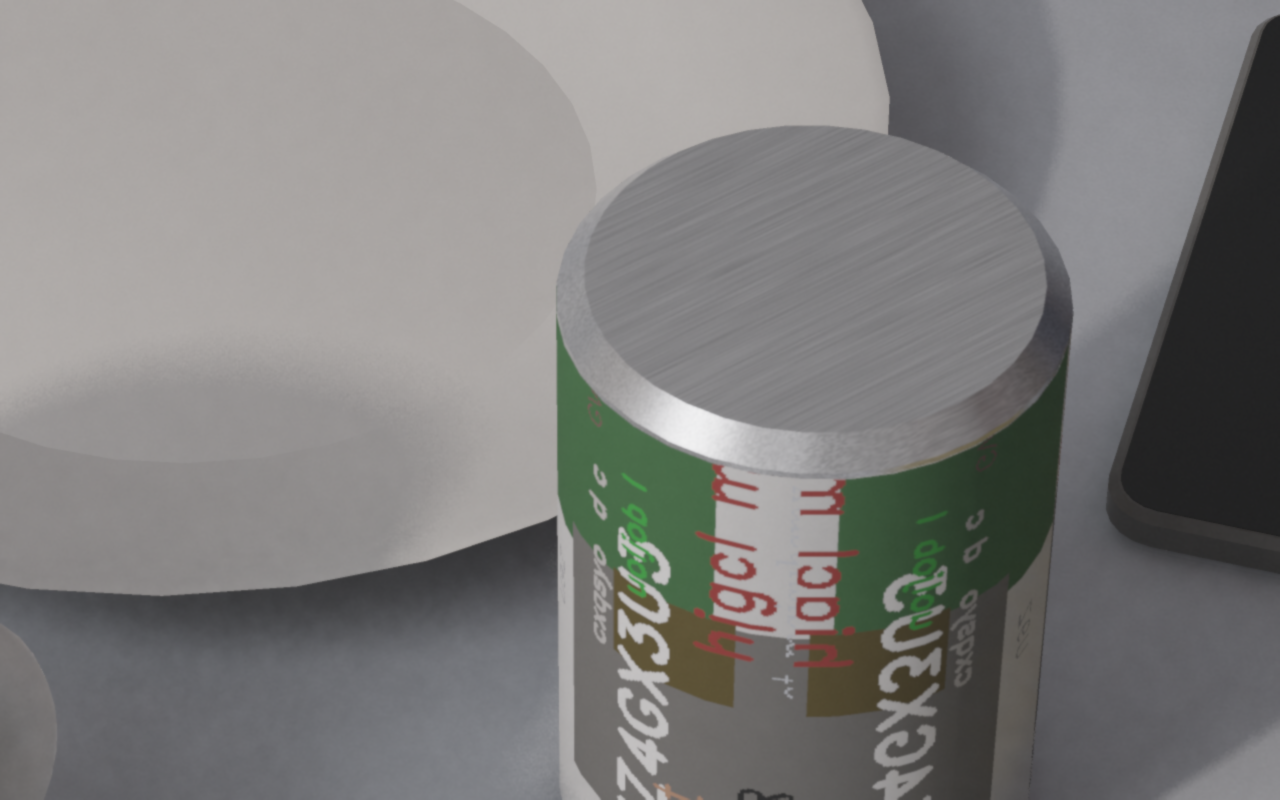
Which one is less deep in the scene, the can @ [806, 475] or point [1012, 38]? can @ [806, 475]
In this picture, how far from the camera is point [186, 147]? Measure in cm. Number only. 87.1
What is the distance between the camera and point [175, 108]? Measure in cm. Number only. 87.9
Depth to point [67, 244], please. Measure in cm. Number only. 85.1
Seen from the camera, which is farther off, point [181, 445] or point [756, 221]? point [181, 445]
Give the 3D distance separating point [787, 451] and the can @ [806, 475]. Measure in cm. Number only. 0.4
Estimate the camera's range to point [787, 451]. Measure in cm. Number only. 66.3
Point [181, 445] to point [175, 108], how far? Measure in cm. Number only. 8.9
